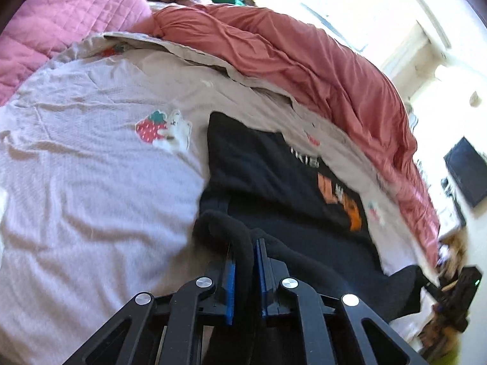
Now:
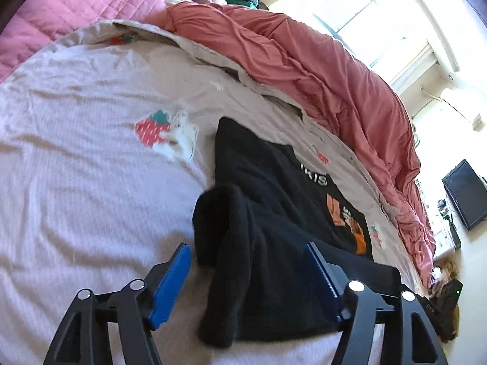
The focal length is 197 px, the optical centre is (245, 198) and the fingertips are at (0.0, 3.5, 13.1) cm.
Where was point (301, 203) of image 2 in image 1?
[289, 181]
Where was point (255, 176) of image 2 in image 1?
[244, 160]
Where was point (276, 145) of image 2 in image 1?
[265, 132]
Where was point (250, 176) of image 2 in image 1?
[240, 160]
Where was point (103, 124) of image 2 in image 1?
[108, 127]
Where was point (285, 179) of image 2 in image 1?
[274, 162]
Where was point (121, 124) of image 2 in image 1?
[123, 126]
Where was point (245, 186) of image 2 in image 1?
[234, 169]
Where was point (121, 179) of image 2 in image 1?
[128, 171]
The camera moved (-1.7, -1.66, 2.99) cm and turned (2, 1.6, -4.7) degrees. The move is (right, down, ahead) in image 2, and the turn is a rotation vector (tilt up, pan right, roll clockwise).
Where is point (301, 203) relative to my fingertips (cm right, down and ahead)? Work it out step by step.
Match in image 1: (289, 181)
Lens distortion: small
With the camera's turn undone = (289, 181) rotated by (-2, -1.6, 4.7) degrees = (284, 191)
Shift in x = 284 - 301 = -17 px
Pixels from centre = 284 - 245 = 39 px
Depth = (focal length * move right - pixels from centre * move ahead) / shift = (197 * (-1.7) - 39 * 2.99) / (-17) = (-334.9 - 116.61) / (-17) = -451.51 / (-17) = 26.6 cm
Right of the camera ≈ 7.8 cm
Down from the camera ≈ 0.7 cm
From the fingertips = (right, down, depth) - fingertips = (7.8, 0.7, 26.6) - (0.0, 3.5, 13.1) = (7.8, -2.8, 13.5) cm
Is that point where the fingertips would close? no
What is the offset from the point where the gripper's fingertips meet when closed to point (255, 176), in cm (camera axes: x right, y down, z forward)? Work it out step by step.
Match in image 1: (244, 160)
Lens distortion: small
With the camera's turn undone = (244, 160) rotated by (-2, -1.6, 4.7) degrees = (241, 167)
Shift in x = 241 - 255 = -14 px
Pixels from centre = 241 - 245 = -4 px
Depth = (focal length * move right - pixels from centre * move ahead) / shift = (197 * (-1.7) - (-4) * 2.99) / (-14) = (-334.9 - (-11.96)) / (-14) = -322.94 / (-14) = 23.1 cm
Right of the camera = (x - centre x) * depth / focal length = (255 - 245) * 23.1 / 197 = 1.2 cm
Down from the camera = (y - centre y) * depth / focal length = (176 - 198) * 23.1 / 197 = -2.6 cm
From the fingertips = (right, down, depth) - fingertips = (1.2, -2.6, 23.1) - (0.0, 3.5, 13.1) = (1.2, -6.1, 10.0) cm
Is that point where the fingertips would close? no
